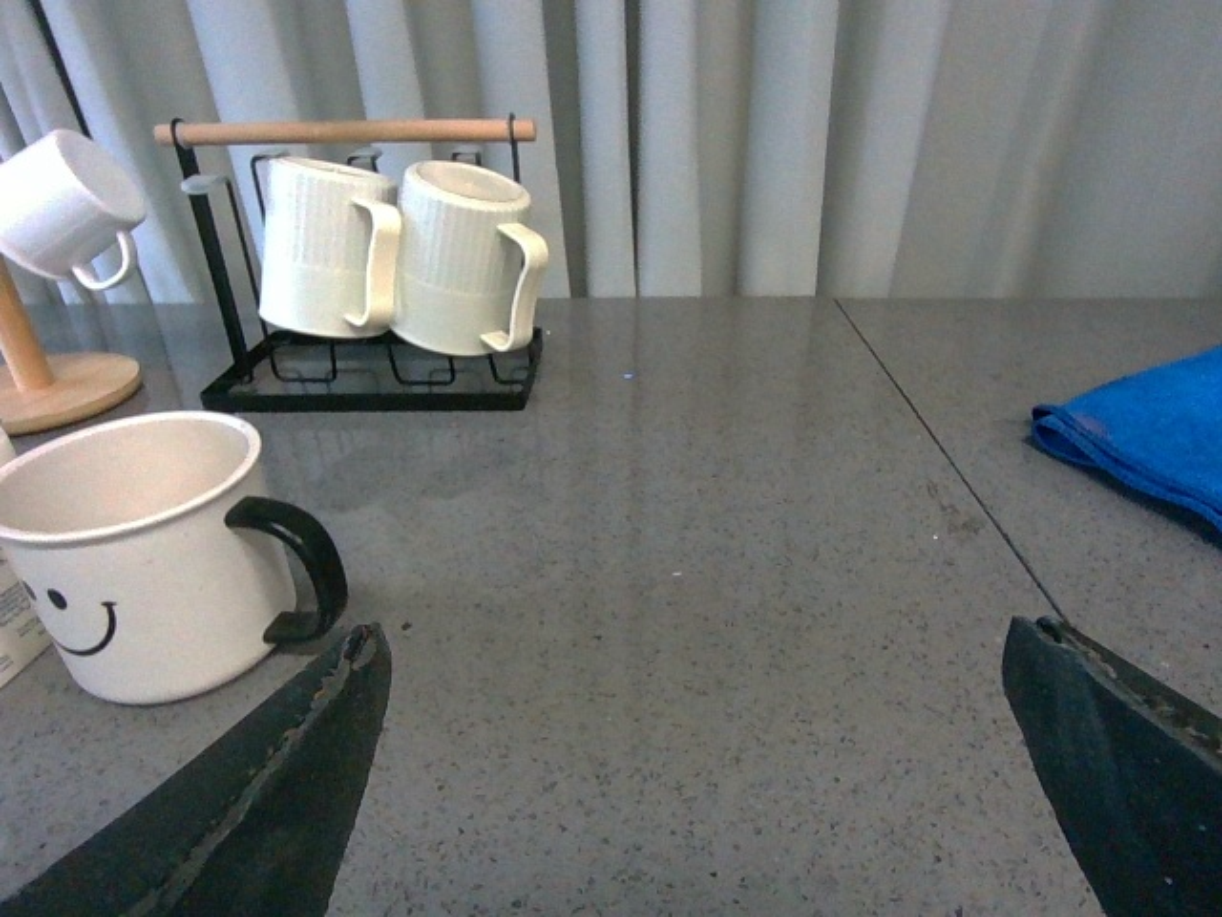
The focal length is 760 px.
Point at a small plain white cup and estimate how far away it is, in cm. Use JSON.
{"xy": [69, 201], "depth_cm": 46.3}
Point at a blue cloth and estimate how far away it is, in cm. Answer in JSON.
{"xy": [1148, 428], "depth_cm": 43.1}
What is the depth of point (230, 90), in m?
0.650
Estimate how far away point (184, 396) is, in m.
0.552
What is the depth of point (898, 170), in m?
0.678
